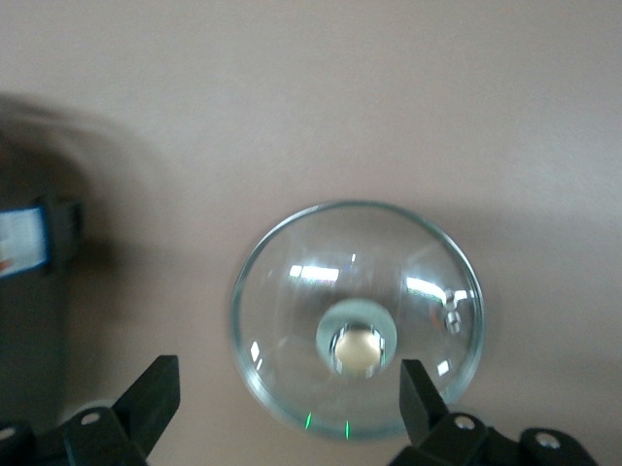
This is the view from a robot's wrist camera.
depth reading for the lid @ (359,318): 32 cm.
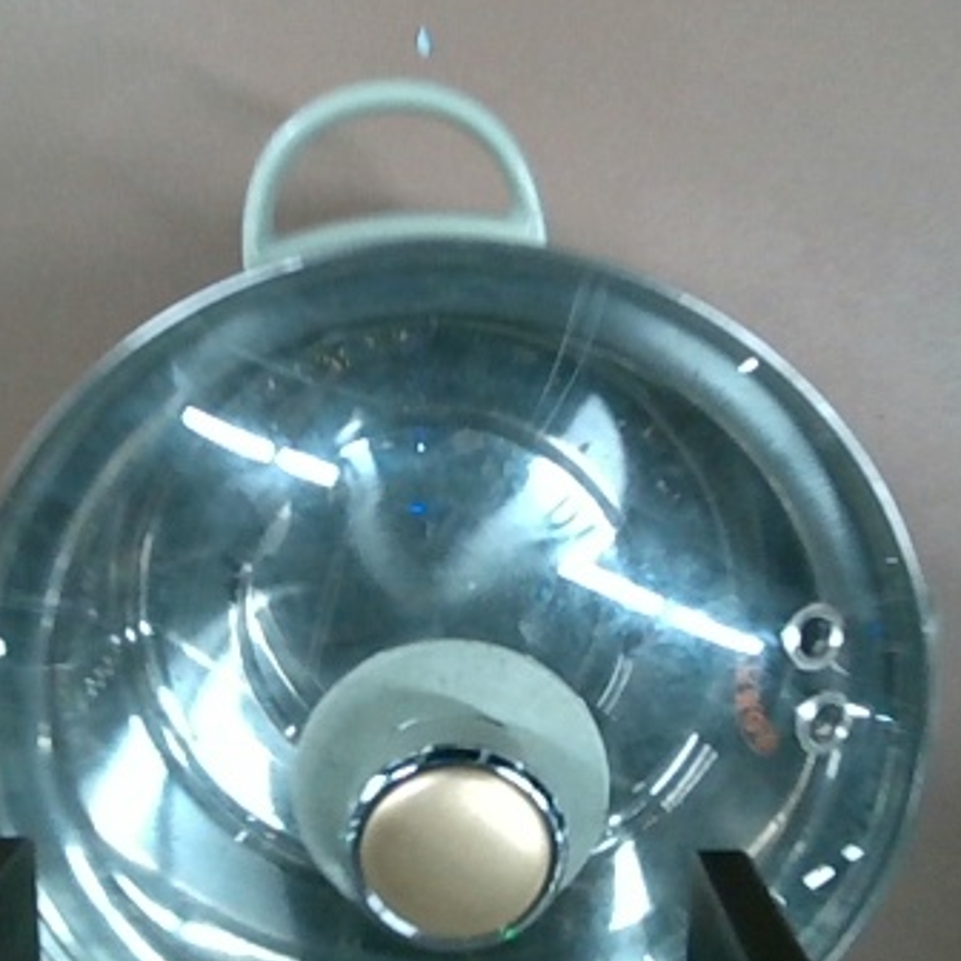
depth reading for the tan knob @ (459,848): 22 cm.
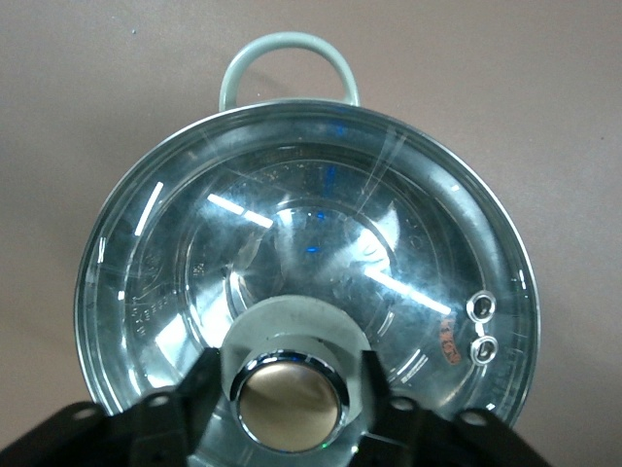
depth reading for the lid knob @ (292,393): 14 cm.
